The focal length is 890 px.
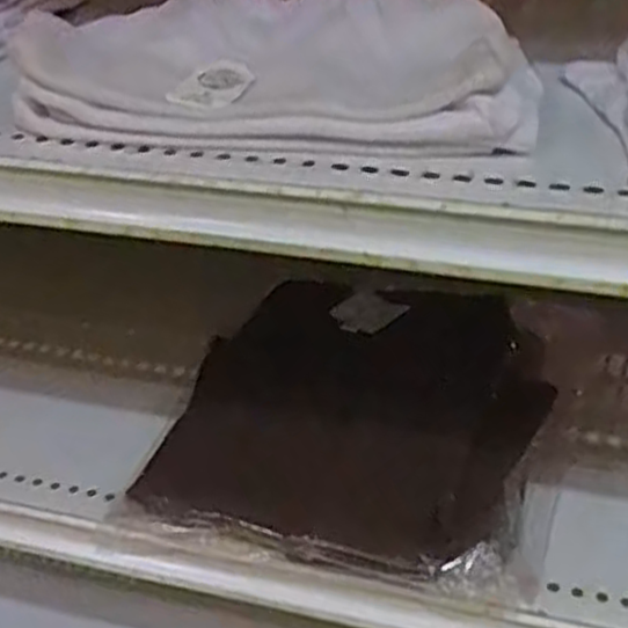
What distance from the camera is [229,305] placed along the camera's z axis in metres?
0.719

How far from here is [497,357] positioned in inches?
21.85

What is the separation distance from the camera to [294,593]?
49.8cm

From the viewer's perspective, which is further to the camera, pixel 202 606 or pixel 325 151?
pixel 202 606

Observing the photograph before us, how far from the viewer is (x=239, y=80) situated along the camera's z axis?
412mm

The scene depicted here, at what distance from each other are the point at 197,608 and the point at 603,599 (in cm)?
44.7

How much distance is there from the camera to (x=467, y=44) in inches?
15.32

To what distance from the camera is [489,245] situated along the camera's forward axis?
335mm

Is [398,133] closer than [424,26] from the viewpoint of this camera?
Yes

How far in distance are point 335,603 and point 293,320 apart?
0.632ft

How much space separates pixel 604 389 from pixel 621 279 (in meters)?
0.306

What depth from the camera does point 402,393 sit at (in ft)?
1.815

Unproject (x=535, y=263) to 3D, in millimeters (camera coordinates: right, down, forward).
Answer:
(83, -19, 332)

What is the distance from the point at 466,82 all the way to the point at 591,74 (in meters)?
0.109

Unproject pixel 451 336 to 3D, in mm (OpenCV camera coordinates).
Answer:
(89, 15, 573)

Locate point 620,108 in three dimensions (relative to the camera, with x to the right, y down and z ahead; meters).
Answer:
(0.133, -0.089, 0.388)

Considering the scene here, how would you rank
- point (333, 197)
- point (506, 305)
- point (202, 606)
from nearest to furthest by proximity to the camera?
point (333, 197), point (506, 305), point (202, 606)

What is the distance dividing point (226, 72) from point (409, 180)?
11.6 centimetres

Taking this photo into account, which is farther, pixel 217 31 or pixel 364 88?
pixel 217 31

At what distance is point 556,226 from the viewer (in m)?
0.324

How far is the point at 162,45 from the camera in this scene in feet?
1.385

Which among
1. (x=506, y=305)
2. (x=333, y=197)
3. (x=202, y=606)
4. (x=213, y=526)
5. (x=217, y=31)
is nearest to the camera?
(x=333, y=197)

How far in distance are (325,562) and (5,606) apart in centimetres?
50.8
